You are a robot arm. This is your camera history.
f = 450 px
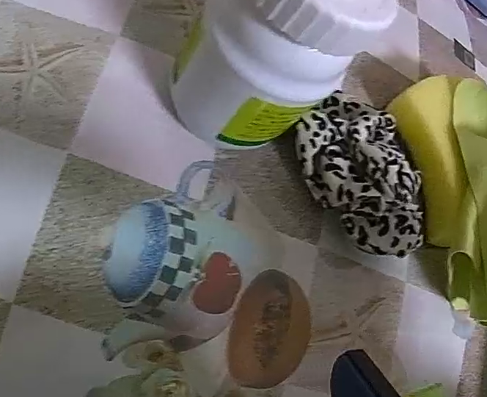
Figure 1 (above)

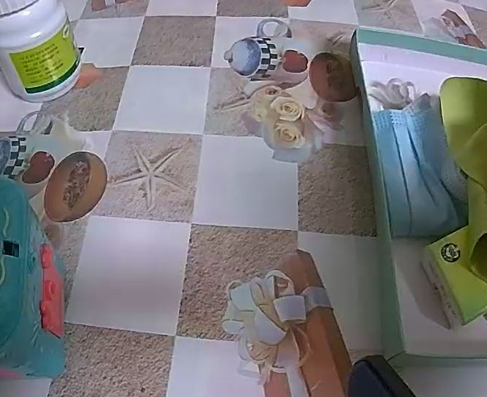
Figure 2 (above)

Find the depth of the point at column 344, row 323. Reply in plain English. In camera coordinates, the point at column 344, row 323 has a depth of 23.1 cm.
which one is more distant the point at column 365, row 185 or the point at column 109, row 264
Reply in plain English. Depth comparison of the point at column 365, row 185 and the point at column 109, row 264: the farther is the point at column 365, row 185.
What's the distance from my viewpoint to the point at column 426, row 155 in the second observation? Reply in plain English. The point at column 426, row 155 in the second observation appears at a camera distance of 25.6 cm.
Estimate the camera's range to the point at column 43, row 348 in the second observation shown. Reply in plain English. The distance between the camera and the point at column 43, row 348 in the second observation shown comes out to 17.6 cm.
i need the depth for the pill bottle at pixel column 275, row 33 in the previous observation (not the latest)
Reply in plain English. The range from the camera to the pill bottle at pixel column 275, row 33 in the previous observation (not the latest) is 13.5 cm.
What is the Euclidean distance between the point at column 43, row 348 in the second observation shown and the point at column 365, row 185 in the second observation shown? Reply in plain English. Measured point to point, the point at column 43, row 348 in the second observation shown and the point at column 365, row 185 in the second observation shown are 20.8 cm apart.
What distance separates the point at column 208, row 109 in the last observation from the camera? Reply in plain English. Measured from the camera, the point at column 208, row 109 in the last observation is 30.7 cm away.
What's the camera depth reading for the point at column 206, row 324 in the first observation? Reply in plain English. The point at column 206, row 324 in the first observation is at a depth of 18.4 cm.
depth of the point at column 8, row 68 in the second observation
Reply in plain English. Looking through the camera, the point at column 8, row 68 in the second observation is about 27.5 cm away.
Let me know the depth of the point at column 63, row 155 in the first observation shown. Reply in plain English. By my estimate, the point at column 63, row 155 in the first observation shown is 17.8 cm from the camera.
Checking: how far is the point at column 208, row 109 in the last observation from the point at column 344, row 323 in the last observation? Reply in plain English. The vector from the point at column 208, row 109 in the last observation to the point at column 344, row 323 in the last observation has a length of 16.6 cm.
